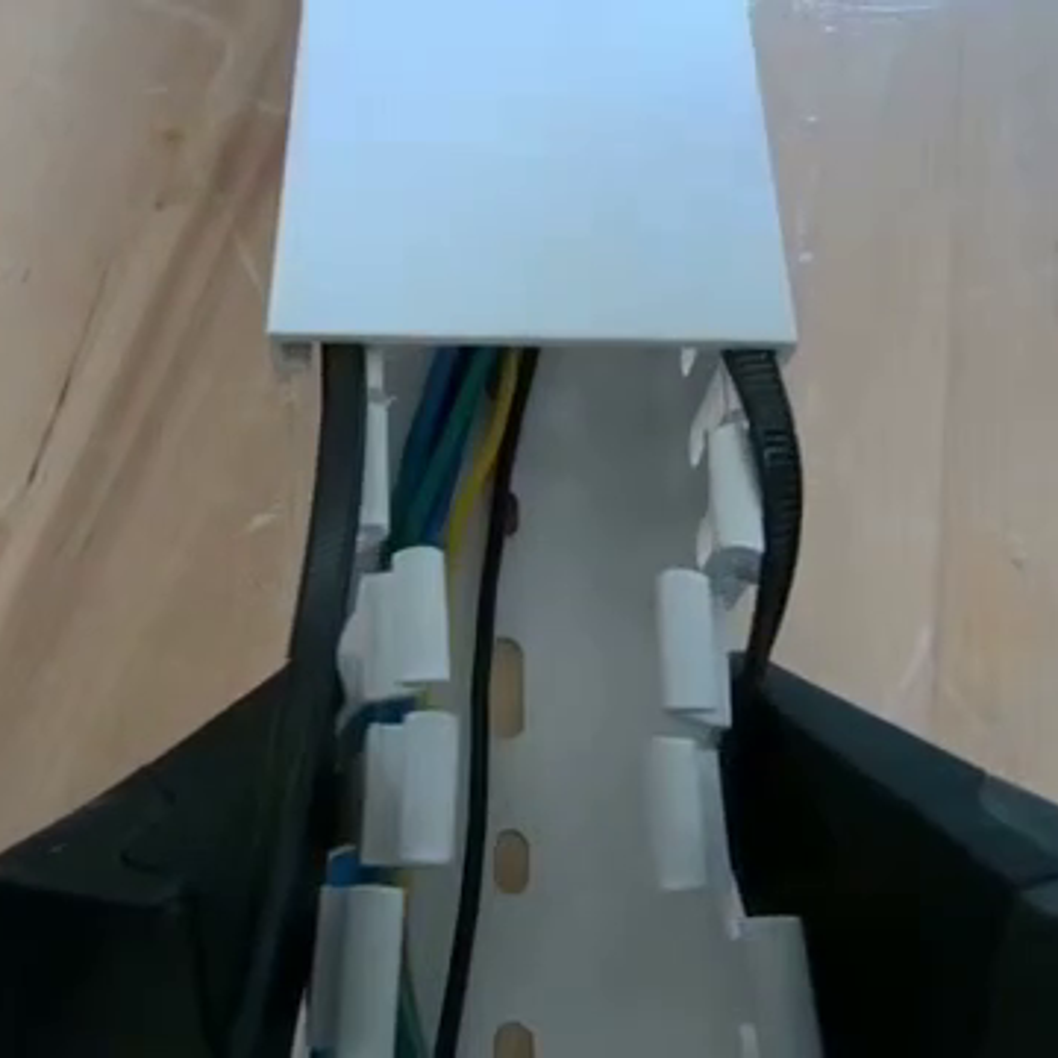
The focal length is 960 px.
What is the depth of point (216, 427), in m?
0.155
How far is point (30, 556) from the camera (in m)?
0.147
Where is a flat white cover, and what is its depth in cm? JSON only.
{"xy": [527, 160], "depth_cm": 10.6}
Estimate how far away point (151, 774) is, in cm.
7.4
